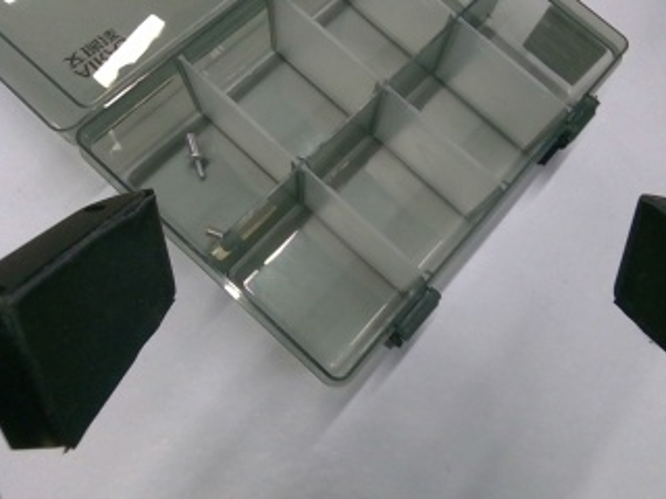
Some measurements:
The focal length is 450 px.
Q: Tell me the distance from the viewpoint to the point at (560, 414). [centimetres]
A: 19.4 cm
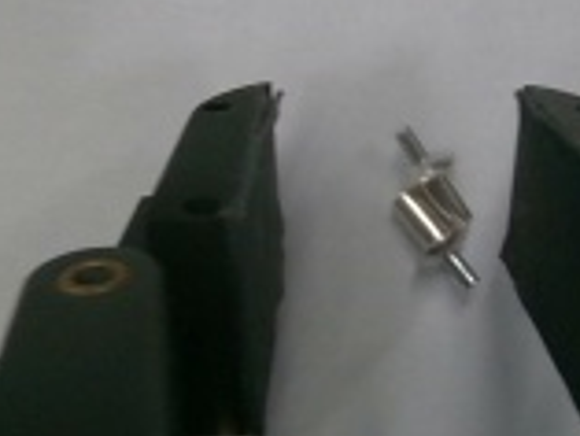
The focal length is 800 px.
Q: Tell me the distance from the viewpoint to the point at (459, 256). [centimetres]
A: 12.3 cm
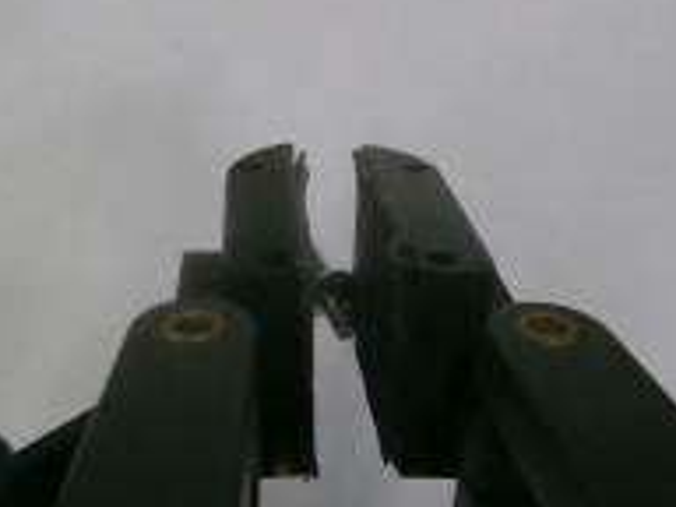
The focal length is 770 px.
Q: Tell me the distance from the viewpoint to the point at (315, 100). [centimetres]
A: 16.2 cm
